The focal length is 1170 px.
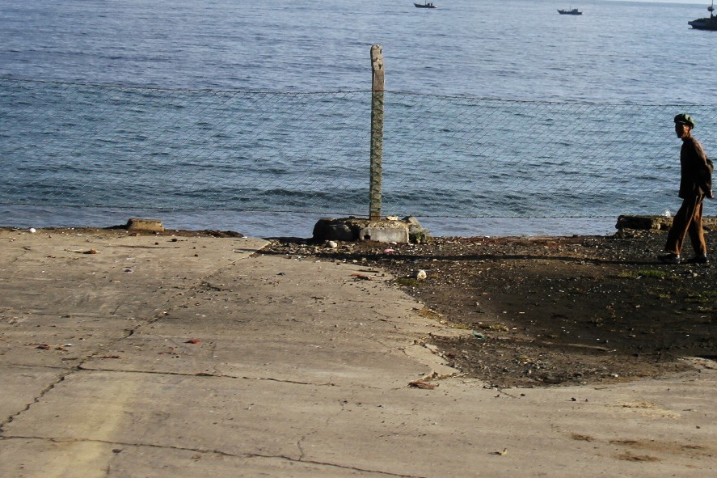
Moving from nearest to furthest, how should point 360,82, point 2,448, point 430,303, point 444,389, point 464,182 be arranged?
point 2,448
point 444,389
point 430,303
point 464,182
point 360,82

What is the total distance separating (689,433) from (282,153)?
2007cm

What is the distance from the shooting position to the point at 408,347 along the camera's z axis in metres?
8.22

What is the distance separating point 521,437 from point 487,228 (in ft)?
39.8

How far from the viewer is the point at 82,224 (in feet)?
60.7

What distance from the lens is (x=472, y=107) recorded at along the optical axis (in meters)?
35.8

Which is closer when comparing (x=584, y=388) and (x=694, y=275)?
(x=584, y=388)

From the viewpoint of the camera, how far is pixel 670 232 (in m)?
11.2

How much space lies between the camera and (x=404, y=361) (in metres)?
7.86

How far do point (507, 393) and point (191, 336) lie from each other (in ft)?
7.82

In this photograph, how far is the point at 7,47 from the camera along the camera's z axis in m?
68.3

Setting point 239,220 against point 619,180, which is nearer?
point 239,220

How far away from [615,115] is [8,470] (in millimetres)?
31504

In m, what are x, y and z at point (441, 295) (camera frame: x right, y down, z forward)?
(0.71, 0.48, 9.93)

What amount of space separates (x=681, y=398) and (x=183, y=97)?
3233cm

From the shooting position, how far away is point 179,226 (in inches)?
711

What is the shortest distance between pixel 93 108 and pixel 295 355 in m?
27.2

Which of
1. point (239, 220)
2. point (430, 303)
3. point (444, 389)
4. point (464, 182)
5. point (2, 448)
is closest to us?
point (2, 448)

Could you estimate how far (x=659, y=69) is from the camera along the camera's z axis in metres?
70.7

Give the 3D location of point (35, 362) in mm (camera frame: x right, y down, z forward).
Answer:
(-1977, 752, 7669)

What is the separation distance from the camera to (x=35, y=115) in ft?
104

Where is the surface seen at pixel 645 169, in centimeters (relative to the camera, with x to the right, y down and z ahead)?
(610, -146, 2434)

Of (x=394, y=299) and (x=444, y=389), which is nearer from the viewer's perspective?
(x=444, y=389)
